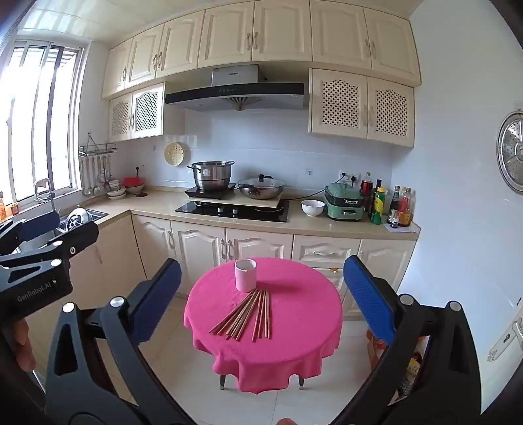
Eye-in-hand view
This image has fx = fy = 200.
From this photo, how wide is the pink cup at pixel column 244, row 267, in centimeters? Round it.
~8 centimeters
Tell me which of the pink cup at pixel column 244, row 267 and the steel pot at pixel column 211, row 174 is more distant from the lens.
The steel pot
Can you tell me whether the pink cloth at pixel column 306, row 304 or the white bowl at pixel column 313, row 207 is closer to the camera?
The pink cloth
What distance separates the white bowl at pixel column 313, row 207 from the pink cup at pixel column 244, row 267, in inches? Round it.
~26 inches
